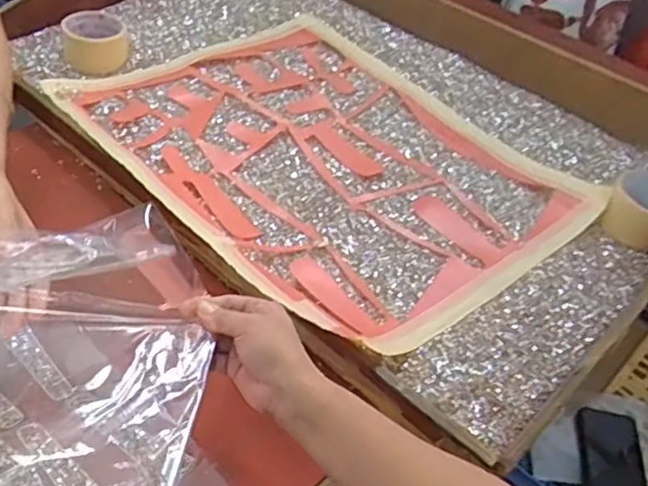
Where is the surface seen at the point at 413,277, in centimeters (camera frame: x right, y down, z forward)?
(9.5, 3.9, 70.8)

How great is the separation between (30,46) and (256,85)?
0.351 metres

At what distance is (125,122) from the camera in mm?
828

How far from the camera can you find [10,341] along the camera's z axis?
0.569m

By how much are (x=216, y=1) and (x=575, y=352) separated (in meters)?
0.817

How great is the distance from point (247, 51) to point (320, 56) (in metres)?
0.115

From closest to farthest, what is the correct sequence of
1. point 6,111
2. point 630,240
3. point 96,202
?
point 6,111 < point 96,202 < point 630,240

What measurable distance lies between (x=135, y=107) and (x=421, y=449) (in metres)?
0.621

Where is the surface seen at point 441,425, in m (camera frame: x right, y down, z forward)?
(0.098, 0.156, 0.543)

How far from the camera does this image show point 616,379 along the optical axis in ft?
3.303

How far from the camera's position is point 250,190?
77.1cm

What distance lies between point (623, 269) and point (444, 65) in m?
0.416

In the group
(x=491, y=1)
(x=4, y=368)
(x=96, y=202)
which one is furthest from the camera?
(x=491, y=1)

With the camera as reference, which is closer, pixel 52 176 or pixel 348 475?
pixel 348 475

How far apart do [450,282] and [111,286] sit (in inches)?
14.33

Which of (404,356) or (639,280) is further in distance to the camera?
(639,280)

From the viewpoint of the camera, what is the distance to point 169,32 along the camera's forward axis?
3.286 ft

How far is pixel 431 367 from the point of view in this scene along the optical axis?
2.013ft

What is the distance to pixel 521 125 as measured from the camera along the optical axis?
92.8 centimetres

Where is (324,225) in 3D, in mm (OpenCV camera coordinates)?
(-3, -19, 744)

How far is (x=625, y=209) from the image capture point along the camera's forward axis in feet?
2.583

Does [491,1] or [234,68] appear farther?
[491,1]

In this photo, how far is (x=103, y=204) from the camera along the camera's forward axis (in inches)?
28.91
